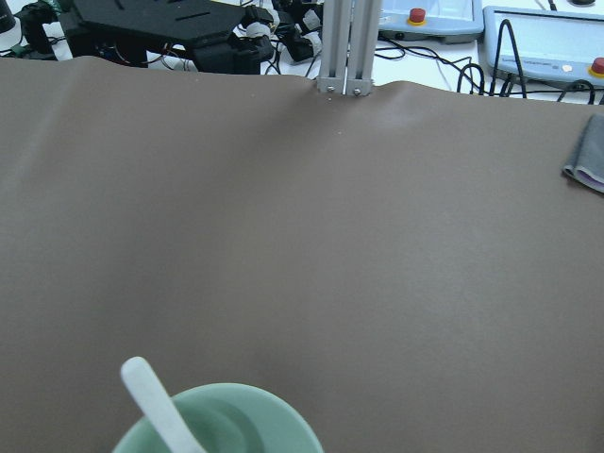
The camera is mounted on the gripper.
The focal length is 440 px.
1. More than 10 in between the camera and the point at (311, 102)? (Y/N)
Y
2. For this image, determine the depth of the point at (399, 367). Roughly is fine. Answer in a sentence.
The estimated depth of the point at (399, 367) from the camera is 14 in.
3. Determine the distance from the point at (399, 367) to the point at (247, 324). Roughly is fine. Answer in a sentence.
The actual distance between the point at (399, 367) and the point at (247, 324) is close to 5 in.
